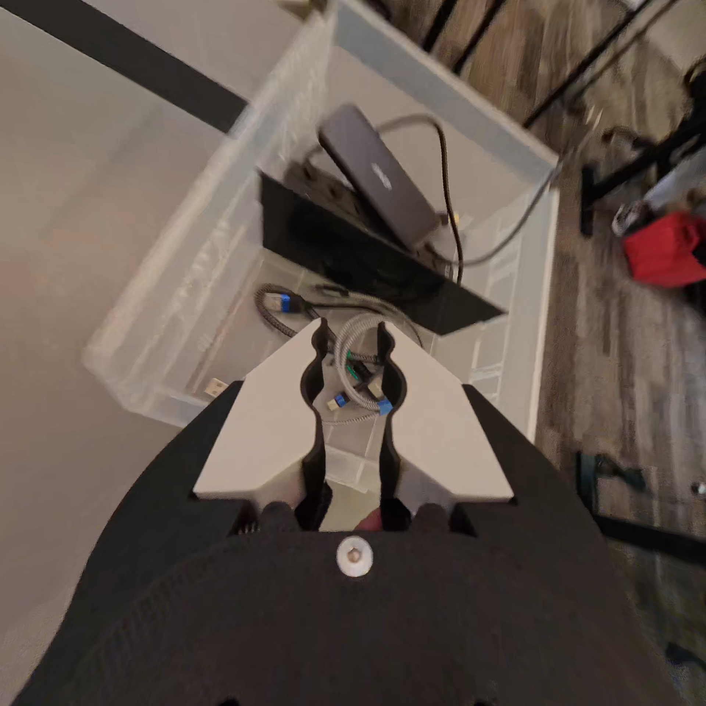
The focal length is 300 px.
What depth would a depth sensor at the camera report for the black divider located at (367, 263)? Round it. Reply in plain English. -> It's about 22 centimetres away.
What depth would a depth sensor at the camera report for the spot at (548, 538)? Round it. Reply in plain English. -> It's about 6 centimetres away.
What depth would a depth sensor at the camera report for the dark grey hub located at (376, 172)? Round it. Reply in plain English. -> It's about 23 centimetres away.
